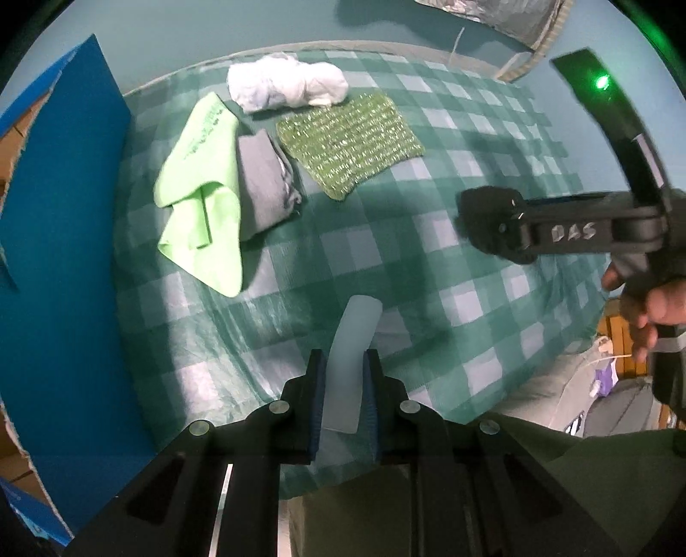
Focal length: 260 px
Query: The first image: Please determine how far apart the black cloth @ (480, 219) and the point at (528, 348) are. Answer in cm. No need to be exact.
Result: 13 centimetres
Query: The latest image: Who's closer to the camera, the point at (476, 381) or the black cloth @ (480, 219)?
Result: the black cloth @ (480, 219)
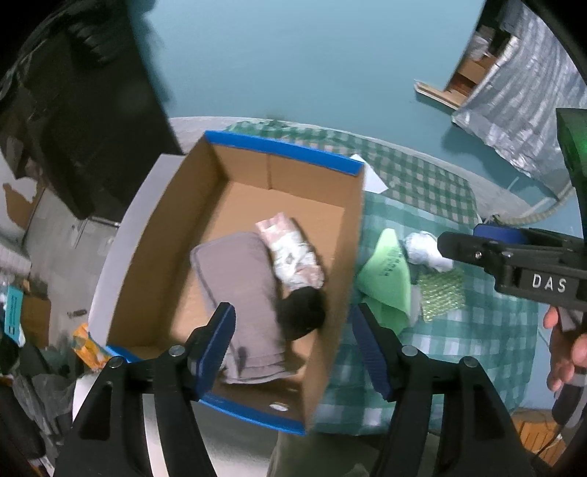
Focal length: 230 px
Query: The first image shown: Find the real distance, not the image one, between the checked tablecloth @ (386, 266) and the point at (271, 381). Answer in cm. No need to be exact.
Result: 11 centimetres
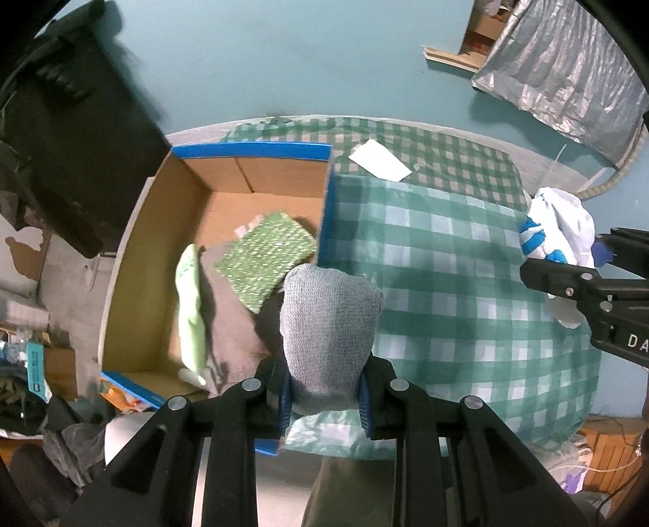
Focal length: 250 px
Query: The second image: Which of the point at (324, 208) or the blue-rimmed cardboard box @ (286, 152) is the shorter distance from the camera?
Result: the blue-rimmed cardboard box @ (286, 152)
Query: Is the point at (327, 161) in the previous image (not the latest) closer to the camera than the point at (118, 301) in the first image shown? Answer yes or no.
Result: no
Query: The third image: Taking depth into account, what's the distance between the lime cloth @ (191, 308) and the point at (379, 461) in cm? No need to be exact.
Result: 30 centimetres
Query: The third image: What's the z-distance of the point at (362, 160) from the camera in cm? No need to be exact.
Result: 75 centimetres
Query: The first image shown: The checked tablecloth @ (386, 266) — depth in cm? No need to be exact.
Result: 18 centimetres
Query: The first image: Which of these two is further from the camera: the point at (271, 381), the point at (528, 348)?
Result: the point at (528, 348)
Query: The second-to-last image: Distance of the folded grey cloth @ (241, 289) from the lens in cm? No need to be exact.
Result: 27 centimetres
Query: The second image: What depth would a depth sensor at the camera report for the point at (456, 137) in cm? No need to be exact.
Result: 64 centimetres
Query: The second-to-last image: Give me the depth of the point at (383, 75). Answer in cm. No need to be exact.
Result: 53 centimetres
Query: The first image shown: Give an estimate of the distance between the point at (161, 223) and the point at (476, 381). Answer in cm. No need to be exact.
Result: 26 centimetres
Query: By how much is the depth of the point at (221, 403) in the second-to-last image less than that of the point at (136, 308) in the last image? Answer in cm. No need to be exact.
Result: 8 centimetres
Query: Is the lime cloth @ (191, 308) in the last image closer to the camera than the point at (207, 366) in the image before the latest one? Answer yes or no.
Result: no
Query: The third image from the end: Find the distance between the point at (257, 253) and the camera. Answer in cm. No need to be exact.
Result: 16 centimetres
